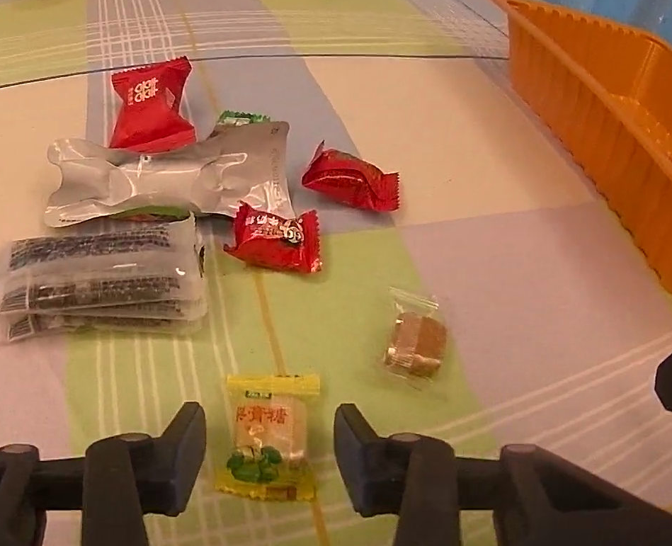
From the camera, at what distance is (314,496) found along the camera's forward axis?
0.533ft

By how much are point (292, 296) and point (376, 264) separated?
4.3 cm

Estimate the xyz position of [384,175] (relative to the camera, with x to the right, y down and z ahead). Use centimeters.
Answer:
(2.5, -4.9, 26.4)

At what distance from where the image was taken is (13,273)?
0.174 meters

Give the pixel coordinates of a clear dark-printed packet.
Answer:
[99, 281]

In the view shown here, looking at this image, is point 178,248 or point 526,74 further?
point 526,74

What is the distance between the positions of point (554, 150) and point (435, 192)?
120mm

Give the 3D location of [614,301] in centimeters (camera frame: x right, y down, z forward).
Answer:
(14.7, 1.4, 25.1)

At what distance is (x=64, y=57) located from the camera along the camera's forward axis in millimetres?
317

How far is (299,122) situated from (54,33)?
0.221m

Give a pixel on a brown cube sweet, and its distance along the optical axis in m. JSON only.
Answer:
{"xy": [418, 343], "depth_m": 0.198}

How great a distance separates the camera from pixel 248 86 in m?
0.318

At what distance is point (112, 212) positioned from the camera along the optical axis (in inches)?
8.54

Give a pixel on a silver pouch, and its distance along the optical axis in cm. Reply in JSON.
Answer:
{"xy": [173, 176], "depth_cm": 22.1}

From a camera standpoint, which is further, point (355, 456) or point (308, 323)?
point (308, 323)

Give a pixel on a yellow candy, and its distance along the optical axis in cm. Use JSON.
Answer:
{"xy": [269, 440], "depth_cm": 16.0}

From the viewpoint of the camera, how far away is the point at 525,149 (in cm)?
32.8

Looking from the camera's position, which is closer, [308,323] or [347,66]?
[308,323]

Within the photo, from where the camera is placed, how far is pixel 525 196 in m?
0.293

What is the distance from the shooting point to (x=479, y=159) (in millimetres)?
308

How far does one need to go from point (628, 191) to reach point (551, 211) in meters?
0.051
